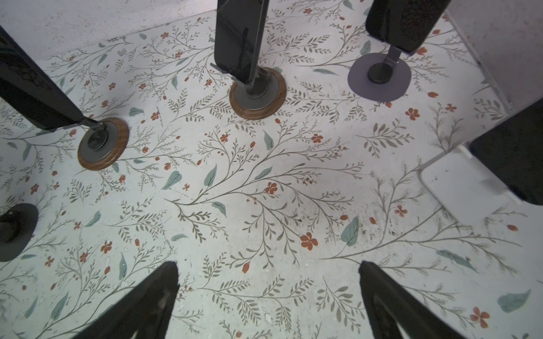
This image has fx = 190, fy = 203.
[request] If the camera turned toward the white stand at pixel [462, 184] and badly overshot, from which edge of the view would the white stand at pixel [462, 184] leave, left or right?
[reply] left
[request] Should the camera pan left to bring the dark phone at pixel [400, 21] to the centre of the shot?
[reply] no
